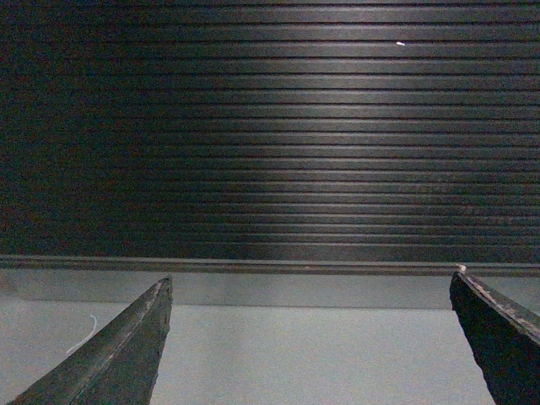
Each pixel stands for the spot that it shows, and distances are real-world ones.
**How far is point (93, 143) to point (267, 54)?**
34.0 centimeters.

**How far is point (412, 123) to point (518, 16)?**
19.4 centimeters.

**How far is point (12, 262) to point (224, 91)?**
60.3 centimeters.

